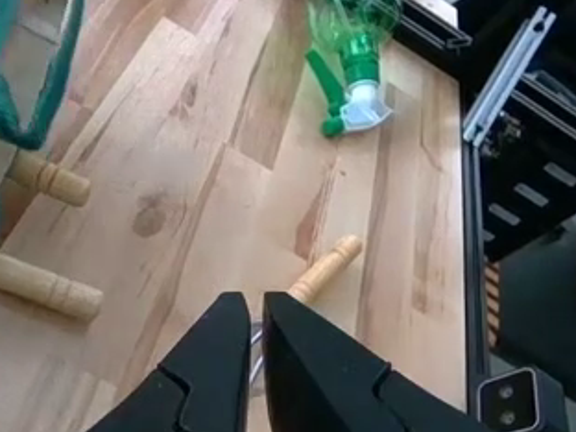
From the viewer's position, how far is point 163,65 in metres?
0.460

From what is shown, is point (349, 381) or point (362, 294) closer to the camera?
point (349, 381)

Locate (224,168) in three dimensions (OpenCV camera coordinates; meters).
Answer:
(-0.048, -0.034, 0.432)

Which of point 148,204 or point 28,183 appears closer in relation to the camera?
point 28,183

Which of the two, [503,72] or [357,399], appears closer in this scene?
[357,399]

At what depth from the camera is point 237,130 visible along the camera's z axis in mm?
465

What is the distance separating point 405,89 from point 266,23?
167mm

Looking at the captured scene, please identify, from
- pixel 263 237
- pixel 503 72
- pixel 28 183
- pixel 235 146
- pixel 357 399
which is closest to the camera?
pixel 357 399

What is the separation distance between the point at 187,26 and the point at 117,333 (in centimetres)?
29.7

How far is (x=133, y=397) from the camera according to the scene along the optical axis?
0.065 m

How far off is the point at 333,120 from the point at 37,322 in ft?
1.027

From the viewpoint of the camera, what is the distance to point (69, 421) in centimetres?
27.3

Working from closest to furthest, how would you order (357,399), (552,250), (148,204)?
(357,399) < (148,204) < (552,250)

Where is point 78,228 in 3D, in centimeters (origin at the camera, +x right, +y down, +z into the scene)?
(-12.3, 0.7, 33.6)

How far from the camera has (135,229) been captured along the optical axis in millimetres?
359

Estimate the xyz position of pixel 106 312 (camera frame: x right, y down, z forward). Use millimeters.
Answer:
(-100, 53, 317)

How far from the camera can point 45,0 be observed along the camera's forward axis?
0.278 m

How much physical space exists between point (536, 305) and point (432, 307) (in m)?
1.950

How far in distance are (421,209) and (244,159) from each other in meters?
0.176

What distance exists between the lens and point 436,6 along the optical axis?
809 millimetres

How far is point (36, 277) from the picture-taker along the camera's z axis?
292 millimetres

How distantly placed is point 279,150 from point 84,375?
250mm

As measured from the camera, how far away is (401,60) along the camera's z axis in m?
0.686
